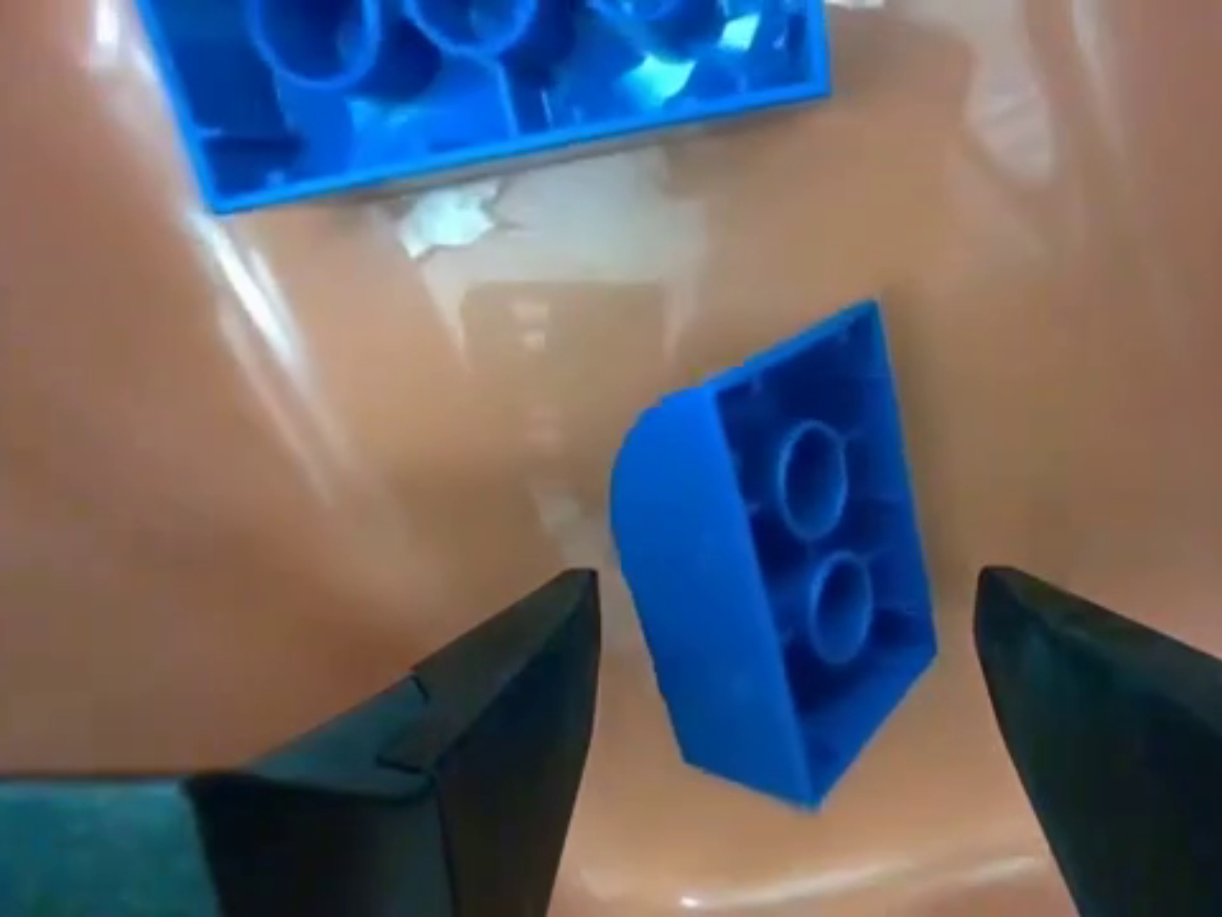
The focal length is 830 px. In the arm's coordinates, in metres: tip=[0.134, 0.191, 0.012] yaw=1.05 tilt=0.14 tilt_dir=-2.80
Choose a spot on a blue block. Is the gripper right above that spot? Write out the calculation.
Blue block: pixel (762, 482)
Going straight down, the gripper lands at: (786, 609)
Error right in the image ~ -0.002 m
Error up in the image ~ 0.022 m
Image right, in the arm's axes = (cos(yaw), sin(yaw)) = (cos(1.05), sin(1.05)) = (0.498, 0.867)
Image up, in the arm's axes = (-sin(yaw), cos(yaw)) = (-0.867, 0.498)
Move = error right * image right + error up * image up = -0.002 * (0.498, 0.867) + 0.022 * (-0.867, 0.498) = (-0.020, 0.009) m
Target = tip + move = (0.134, 0.191) + (-0.020, 0.009) = (0.114, 0.200) m
Length of the move = sqrt((-0.020)**2 + 0.009**2) = 0.022 m
Lined up (within 0.02 m)? 0.022 >= 0.02, so no
